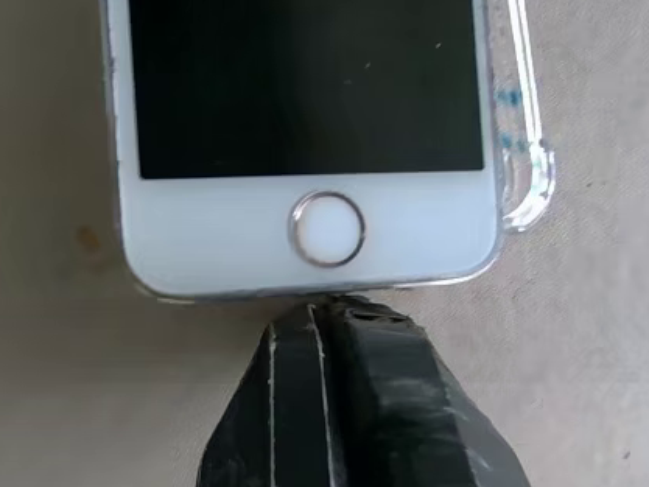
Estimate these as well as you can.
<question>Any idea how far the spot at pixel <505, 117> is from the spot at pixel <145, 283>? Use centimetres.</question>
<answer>Approximately 7 centimetres.</answer>
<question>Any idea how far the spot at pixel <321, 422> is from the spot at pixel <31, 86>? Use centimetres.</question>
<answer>Approximately 6 centimetres.</answer>
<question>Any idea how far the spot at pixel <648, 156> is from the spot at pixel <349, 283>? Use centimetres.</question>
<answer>Approximately 8 centimetres.</answer>
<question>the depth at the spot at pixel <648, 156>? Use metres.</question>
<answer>It's about 0.13 metres away.</answer>
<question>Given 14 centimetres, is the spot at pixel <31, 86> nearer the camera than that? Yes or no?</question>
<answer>yes</answer>
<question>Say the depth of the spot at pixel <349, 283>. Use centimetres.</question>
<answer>About 8 centimetres.</answer>
